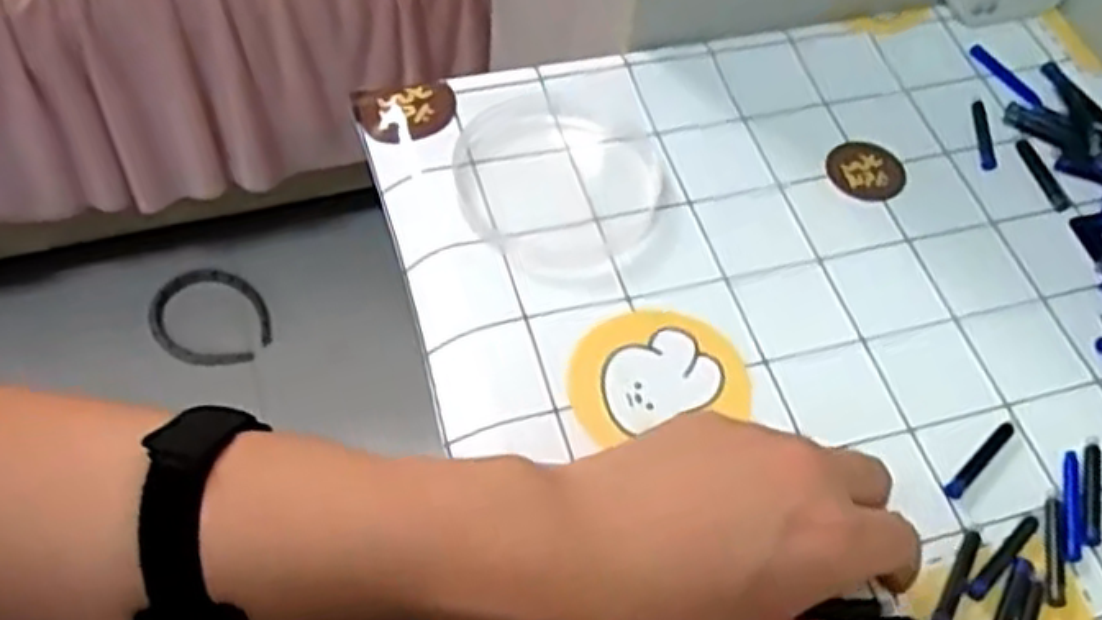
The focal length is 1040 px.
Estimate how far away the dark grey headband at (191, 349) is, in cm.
132.9
